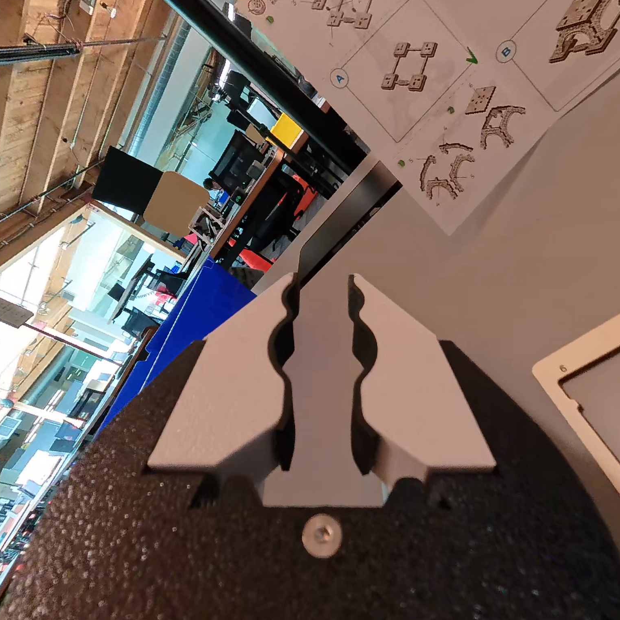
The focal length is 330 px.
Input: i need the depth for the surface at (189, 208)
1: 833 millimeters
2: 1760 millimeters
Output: 2: 1760 millimeters
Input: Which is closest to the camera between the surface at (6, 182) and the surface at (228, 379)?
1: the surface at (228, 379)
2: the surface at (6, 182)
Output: 1: the surface at (228, 379)
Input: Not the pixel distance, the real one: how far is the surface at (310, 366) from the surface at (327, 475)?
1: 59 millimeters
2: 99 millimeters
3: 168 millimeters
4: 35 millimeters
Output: 2: 99 millimeters
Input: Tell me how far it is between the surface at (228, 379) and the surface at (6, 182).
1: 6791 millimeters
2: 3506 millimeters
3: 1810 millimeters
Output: 1: 6791 millimeters
